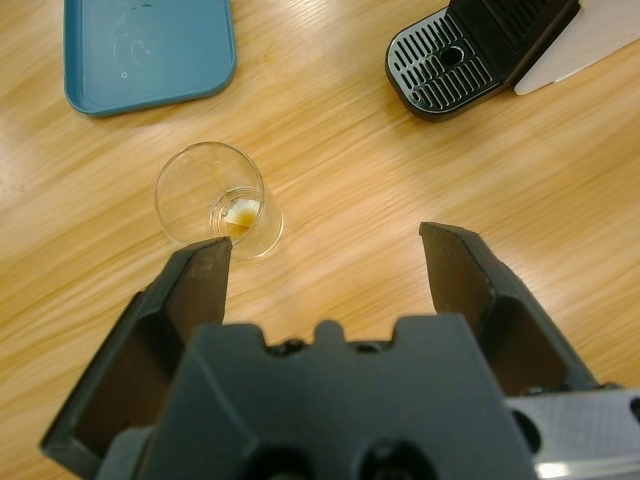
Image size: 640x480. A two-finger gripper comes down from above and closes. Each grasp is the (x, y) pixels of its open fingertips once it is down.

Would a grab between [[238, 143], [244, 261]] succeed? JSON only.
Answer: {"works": true}

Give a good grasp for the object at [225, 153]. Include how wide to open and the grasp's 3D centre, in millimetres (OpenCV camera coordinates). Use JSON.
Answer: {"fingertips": [[186, 257], [258, 155]], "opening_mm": 90, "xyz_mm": [-75, -38, 215]}

